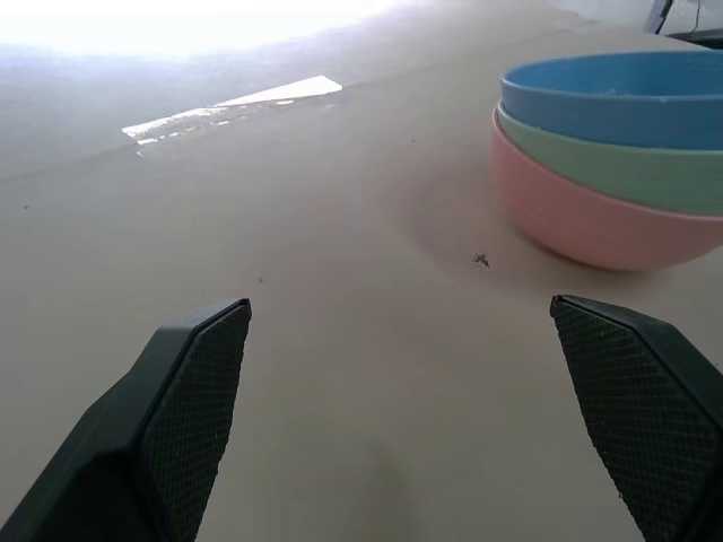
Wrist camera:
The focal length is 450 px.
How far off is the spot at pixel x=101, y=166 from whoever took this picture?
approx. 276 mm
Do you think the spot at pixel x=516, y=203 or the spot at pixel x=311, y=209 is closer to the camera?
the spot at pixel x=516, y=203
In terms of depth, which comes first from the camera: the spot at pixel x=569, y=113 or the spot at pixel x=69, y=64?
the spot at pixel x=569, y=113
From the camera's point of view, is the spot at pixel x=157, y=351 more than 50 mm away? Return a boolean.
true
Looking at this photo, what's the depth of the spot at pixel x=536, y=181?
approx. 202 mm
